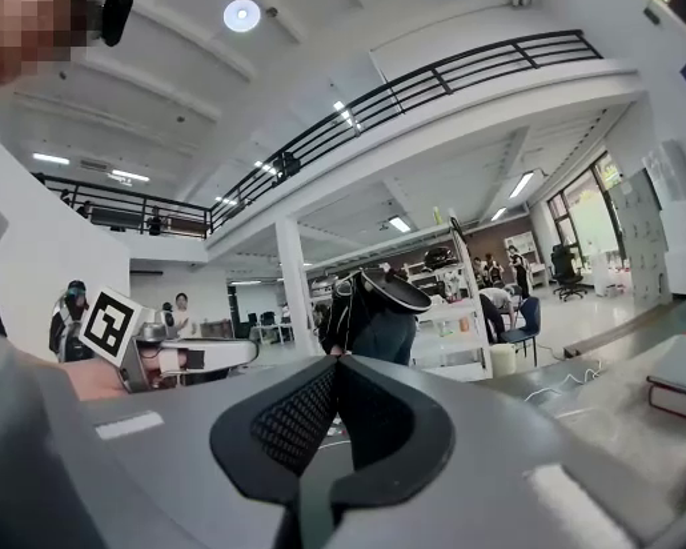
<question>Which has more distance from the camera: the spot at (336,195) or the spot at (191,275)?</question>
<answer>the spot at (191,275)</answer>
<question>Check whether the distance from the camera to the spot at (445,200) exceeds 1.7 meters. (Y/N)</question>
<answer>Y</answer>
<question>camera to the spot at (343,233) distance pls
Use m.</question>
<answer>4.74 meters</answer>
<question>What's the camera depth reading for the spot at (196,153)? Use m.</question>
<answer>4.28 meters</answer>
<question>Compare the depth of the spot at (152,253) and the spot at (390,136). Which is farther?</question>
<answer>the spot at (152,253)</answer>
